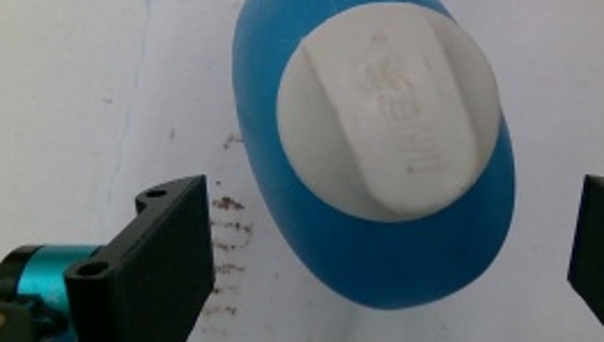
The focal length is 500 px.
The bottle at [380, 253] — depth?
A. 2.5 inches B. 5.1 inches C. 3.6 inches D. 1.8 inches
C

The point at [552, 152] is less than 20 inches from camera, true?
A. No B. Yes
B

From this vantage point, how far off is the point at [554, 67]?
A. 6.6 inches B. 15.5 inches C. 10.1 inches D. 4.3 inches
C

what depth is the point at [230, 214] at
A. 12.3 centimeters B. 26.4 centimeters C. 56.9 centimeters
B

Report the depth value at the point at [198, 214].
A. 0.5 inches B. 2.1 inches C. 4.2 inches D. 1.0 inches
C

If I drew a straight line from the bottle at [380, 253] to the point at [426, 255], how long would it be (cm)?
0.9 centimeters

